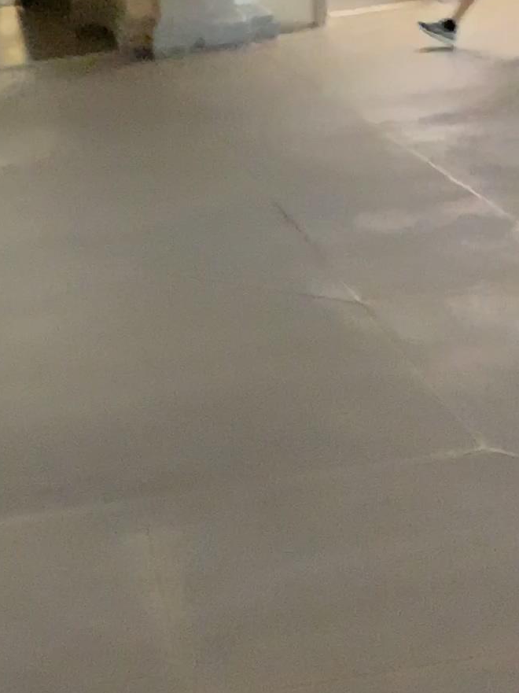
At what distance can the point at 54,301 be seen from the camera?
13.4 feet

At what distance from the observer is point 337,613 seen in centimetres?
237

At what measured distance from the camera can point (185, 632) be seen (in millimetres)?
2347

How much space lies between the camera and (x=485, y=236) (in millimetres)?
4345

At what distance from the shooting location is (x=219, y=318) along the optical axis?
382cm

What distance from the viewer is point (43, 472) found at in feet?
9.79

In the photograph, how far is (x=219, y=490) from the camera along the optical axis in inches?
112

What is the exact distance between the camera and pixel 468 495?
2.73 meters
